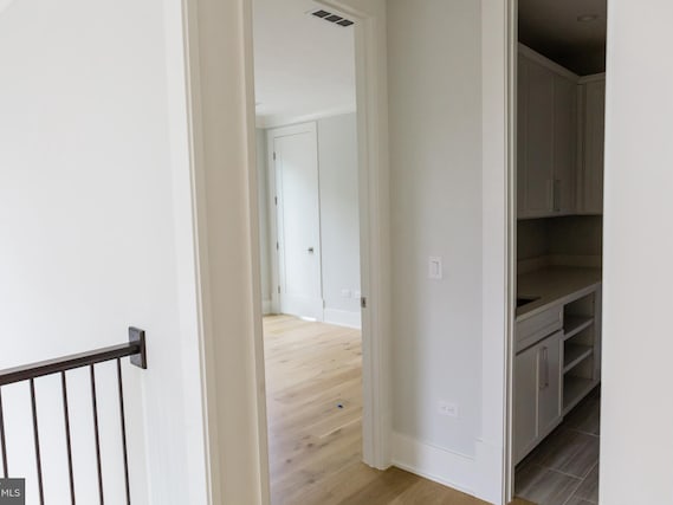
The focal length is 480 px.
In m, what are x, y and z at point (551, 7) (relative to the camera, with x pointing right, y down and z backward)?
(1.36, -1.55, -3.09)

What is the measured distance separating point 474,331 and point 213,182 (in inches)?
60.4

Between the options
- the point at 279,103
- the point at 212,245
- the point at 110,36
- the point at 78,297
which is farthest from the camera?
the point at 279,103

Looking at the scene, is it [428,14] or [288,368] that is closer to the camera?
[428,14]

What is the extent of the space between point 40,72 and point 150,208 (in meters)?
1.32

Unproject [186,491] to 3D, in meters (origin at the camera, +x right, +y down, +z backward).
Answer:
(-0.50, 0.80, -1.59)

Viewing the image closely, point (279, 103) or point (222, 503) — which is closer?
point (222, 503)

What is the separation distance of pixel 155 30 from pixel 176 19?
0.18 metres

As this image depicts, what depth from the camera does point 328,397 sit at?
12.5 feet

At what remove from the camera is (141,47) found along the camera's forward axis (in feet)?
5.30

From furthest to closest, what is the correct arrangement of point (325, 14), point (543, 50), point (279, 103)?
point (279, 103) → point (543, 50) → point (325, 14)

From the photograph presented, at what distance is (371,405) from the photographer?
2695 mm

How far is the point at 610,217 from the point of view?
0.50 meters

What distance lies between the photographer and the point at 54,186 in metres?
2.31

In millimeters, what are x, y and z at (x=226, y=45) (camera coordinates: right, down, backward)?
(-342, -643, -1482)

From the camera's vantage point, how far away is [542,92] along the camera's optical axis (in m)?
3.35

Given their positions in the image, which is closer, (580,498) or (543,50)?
(580,498)

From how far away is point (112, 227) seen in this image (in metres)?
1.88

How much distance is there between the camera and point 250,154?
155 cm

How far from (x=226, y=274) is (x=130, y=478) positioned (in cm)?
104

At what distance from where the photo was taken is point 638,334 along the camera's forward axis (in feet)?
1.60

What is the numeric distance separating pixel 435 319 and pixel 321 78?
117 inches

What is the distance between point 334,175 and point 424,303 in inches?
149
